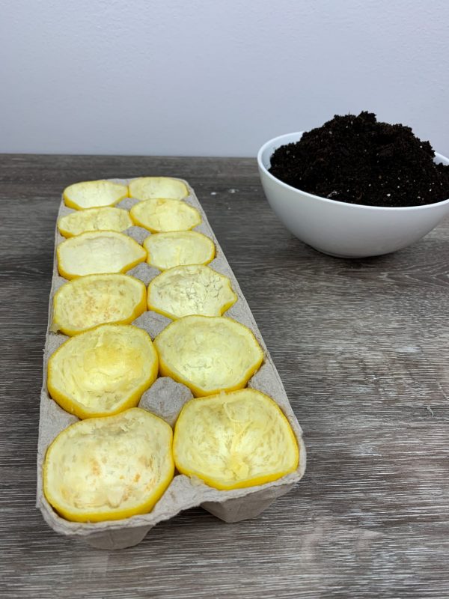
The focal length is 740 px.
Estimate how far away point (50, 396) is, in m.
0.387
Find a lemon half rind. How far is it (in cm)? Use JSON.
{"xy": [108, 511], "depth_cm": 33.5}
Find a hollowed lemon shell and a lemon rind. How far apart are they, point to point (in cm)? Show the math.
Hollowed lemon shell: pixel (108, 467), depth: about 35.6 cm
Lemon rind: pixel (105, 513), depth: about 33.4 cm
Offset in the image plane: about 1.6 cm
Depth offset = 35.6 - 33.4 = 2.2 cm
Straight-line distance = sqrt(offset in the image plane^2 + depth offset^2) = sqrt(1.6^2 + 2.2^2) = 2.7 cm
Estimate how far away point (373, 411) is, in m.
0.441
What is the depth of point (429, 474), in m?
0.407
